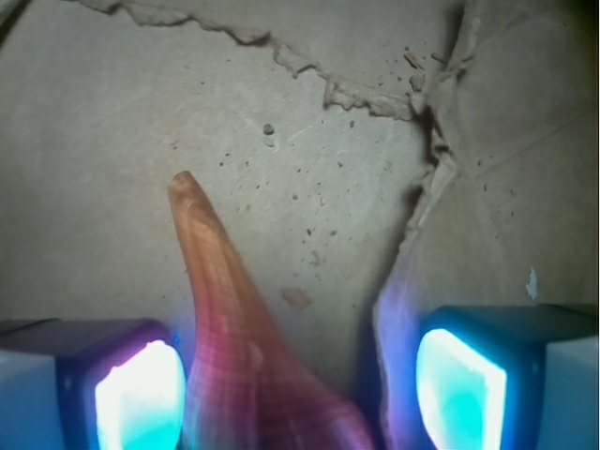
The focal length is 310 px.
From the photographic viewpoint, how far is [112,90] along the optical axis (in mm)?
64

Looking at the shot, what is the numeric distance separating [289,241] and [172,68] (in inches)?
1.80

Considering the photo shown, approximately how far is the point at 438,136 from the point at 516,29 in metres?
0.035

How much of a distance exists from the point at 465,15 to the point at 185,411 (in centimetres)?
10.7

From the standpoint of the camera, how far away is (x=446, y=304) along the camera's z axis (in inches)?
2.71

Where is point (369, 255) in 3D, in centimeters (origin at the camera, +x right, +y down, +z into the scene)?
(1.9, 0.6, 7.0)

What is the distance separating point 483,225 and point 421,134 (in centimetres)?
2.6

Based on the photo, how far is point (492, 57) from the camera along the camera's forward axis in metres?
0.067

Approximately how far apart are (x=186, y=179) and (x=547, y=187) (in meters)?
0.086

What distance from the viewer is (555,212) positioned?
7.2cm

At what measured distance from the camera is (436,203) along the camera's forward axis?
2.76 inches

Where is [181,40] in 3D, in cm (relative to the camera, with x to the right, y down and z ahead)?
(-2.3, -4.2, 6.6)

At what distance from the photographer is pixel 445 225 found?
70mm

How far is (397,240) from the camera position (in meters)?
0.070

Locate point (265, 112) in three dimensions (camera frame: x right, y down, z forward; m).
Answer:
(-0.004, -0.026, 0.068)

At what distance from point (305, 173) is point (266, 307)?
0.100ft

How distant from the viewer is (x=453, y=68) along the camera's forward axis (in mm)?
65

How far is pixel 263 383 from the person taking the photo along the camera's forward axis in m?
0.064
